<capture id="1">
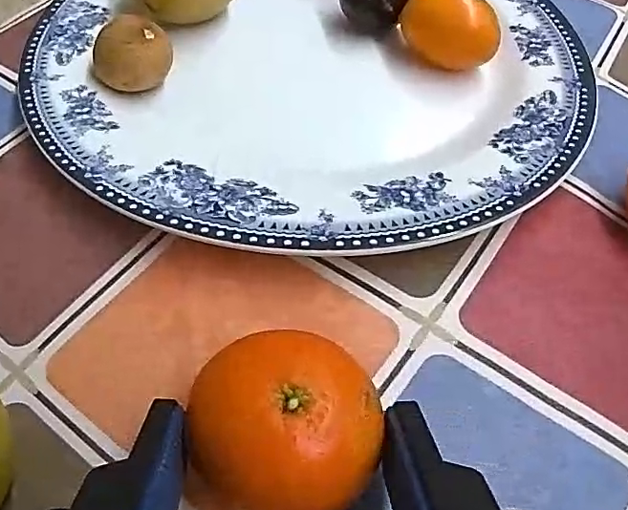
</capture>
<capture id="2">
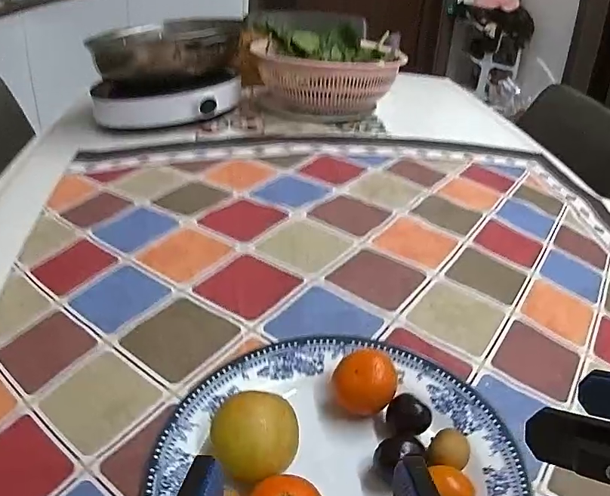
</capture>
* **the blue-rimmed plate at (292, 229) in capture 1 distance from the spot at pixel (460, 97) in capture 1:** 9.0 centimetres
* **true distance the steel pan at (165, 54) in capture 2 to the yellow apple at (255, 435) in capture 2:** 56.1 centimetres
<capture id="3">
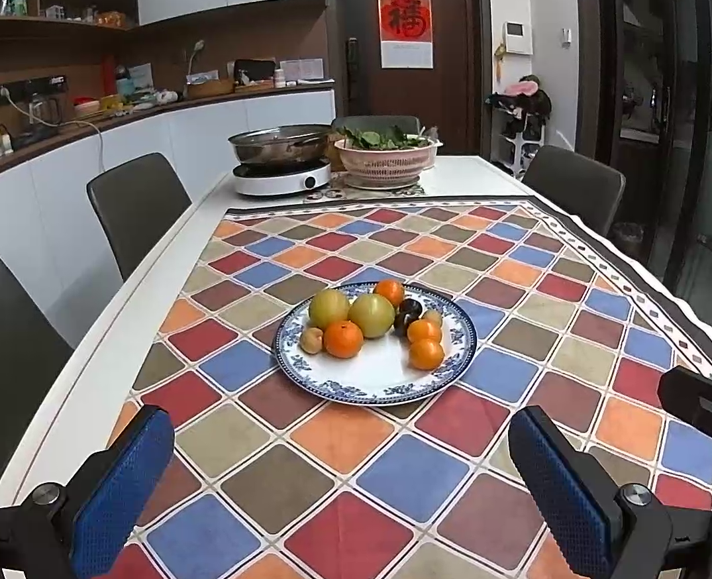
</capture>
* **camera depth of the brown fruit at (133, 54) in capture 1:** 18.2 centimetres
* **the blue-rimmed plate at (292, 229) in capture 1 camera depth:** 15.0 centimetres
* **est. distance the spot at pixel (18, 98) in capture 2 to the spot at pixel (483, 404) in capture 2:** 177.5 centimetres
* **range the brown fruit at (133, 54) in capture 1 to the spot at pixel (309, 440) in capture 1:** 14.3 centimetres
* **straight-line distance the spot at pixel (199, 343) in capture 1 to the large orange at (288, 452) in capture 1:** 5.4 centimetres
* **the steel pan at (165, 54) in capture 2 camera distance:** 59.8 centimetres
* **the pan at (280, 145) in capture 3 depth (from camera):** 86.5 centimetres
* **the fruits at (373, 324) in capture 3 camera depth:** 42.6 centimetres
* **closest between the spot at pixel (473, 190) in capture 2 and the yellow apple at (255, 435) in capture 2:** the yellow apple at (255, 435) in capture 2
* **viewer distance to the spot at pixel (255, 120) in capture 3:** 191.5 centimetres
